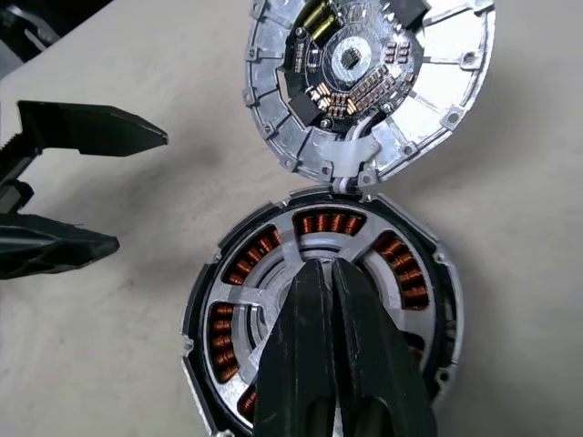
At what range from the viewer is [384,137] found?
0.116m

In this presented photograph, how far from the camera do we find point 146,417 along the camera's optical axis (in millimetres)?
135

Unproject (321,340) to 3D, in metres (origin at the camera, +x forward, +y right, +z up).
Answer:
(0.067, 0.006, -0.023)

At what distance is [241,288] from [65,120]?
130 mm

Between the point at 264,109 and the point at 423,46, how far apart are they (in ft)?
0.190

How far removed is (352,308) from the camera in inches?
2.94

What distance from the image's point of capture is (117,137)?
17.5 cm

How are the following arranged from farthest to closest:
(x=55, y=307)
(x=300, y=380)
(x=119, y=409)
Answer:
(x=55, y=307) → (x=119, y=409) → (x=300, y=380)

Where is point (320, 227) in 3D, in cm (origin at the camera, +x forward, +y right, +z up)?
(11.7, 1.0, -0.3)

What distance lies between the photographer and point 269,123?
134mm

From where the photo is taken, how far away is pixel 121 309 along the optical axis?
6.74 inches

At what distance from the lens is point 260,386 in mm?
64

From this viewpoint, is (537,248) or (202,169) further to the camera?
(202,169)

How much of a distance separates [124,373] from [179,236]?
6.8 centimetres

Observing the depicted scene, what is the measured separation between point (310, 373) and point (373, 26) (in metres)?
0.112

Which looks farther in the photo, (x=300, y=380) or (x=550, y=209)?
(x=550, y=209)

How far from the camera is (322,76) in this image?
5.18 inches

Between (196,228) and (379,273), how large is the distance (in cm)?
11.0

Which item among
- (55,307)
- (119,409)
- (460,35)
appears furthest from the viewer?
(55,307)

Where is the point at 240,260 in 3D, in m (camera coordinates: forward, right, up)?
(0.123, -0.017, -0.015)

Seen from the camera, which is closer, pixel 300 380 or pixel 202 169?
pixel 300 380

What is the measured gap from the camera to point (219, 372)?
0.107 metres
